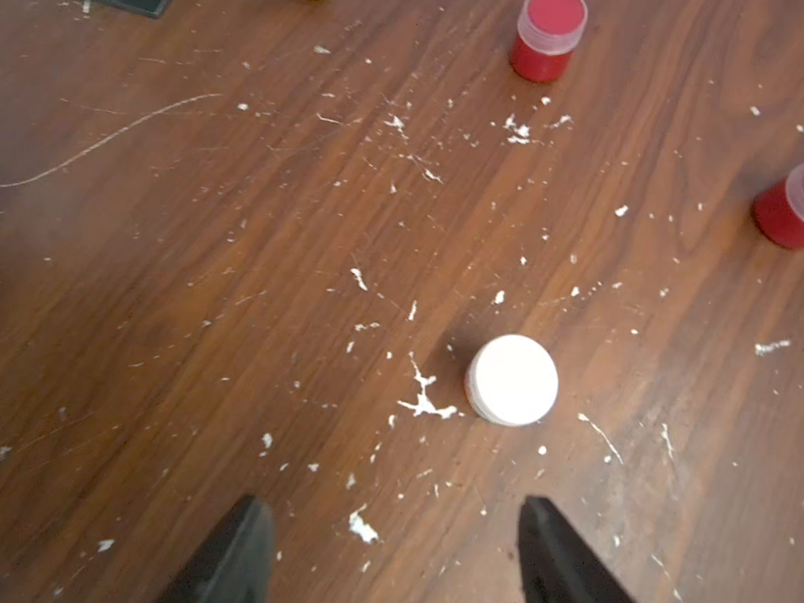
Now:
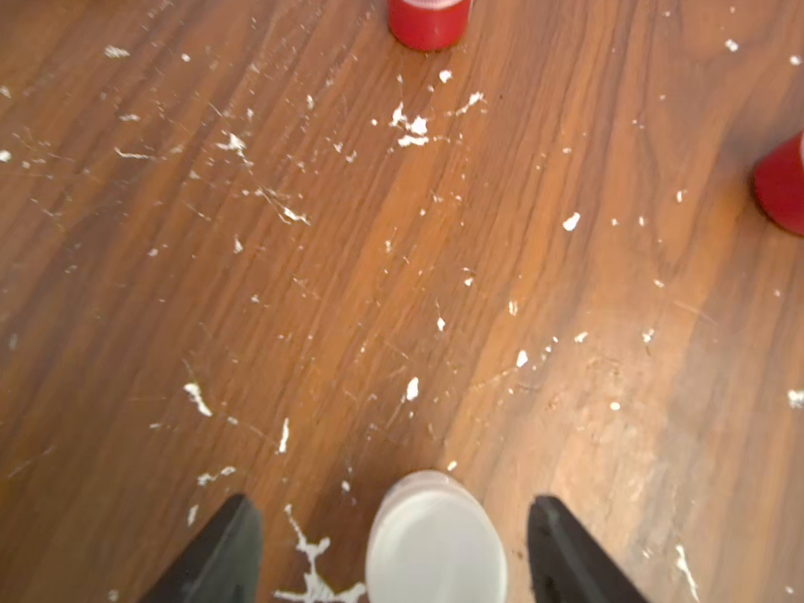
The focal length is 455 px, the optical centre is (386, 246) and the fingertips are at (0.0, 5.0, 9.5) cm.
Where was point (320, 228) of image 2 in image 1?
[449, 186]
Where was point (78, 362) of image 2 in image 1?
[284, 243]
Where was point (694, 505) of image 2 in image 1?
[679, 401]
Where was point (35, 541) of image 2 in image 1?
[251, 344]
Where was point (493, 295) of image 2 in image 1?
[561, 248]
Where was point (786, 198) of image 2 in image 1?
[774, 218]
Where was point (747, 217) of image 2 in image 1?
[746, 228]
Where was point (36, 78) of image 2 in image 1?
[267, 59]
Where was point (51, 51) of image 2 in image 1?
[278, 42]
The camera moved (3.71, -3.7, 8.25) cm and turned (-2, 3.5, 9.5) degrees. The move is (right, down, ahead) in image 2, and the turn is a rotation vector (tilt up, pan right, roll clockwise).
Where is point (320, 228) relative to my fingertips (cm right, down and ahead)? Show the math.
Match in image 1: (449, 186)
Lens distortion: small
Without the rotation = (449, 186) rotated by (2, -3.5, -9.5) degrees = (409, 163)
Shift in x = 409 - 320 = 89 px
Pixels from centre = 409 - 386 = 23 px
Depth = (focal length * move right - pixels from centre * move ahead) / shift = (455 * 3.71 - 23 * 8.25) / 89 = (1688.05 - 189.75) / 89 = 1498.3 / 89 = 16.8 cm
Right of the camera = (x - centre x) * depth / focal length = (320 - 386) * 16.8 / 455 = -2.4 cm
Down from the camera = (y - centre y) * depth / focal length = (228 - 246) * 16.8 / 455 = -0.7 cm
Offset = (right, down, depth) - fingertips = (-2.4, -0.7, 16.8) - (0.0, 5.0, 9.5) = (-2.4, -5.7, 7.3) cm
Between the fingers? no
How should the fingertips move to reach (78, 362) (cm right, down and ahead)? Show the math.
Match in image 1: (284, 243)
Lens distortion: small
Without the rotation = (284, 243) rotated by (2, -3.5, -9.5) degrees = (254, 246)
Shift in x = 254 - 78 = 176 px
Pixels from centre = 254 - 386 = -132 px
Depth = (focal length * move right - pixels from centre * move ahead) / shift = (455 * 3.71 - (-132) * 8.25) / 176 = (1688.05 - (-1089)) / 176 = 2777.05 / 176 = 15.8 cm
Right of the camera ~ -10.7 cm
Down from the camera ~ 3.7 cm
Offset = (right, down, depth) - fingertips = (-10.7, 3.7, 15.8) - (0.0, 5.0, 9.5) = (-10.7, -1.3, 6.3) cm
Between the fingers? no
